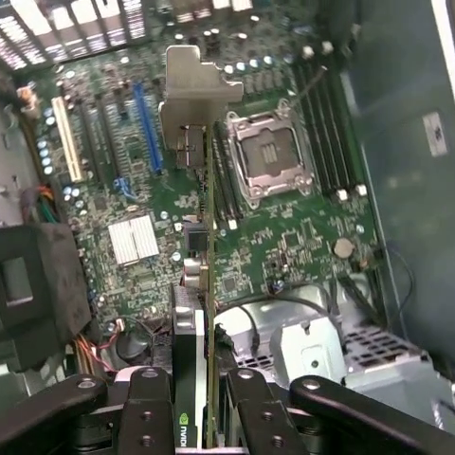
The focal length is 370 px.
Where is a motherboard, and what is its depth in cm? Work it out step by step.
Location: (294, 218)
Edges: (57, 185), (349, 121)
Apparent size = √((349 − 57)² + (185 − 121)²) = 299 px
Real size ≈ 30.9 cm
Depth = focal length × real size ÷ apparent size = 370 × 30.9 ÷ 299 = 38.2 cm
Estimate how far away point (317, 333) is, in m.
0.310
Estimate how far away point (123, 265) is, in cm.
38.6
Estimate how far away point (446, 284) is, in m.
0.306
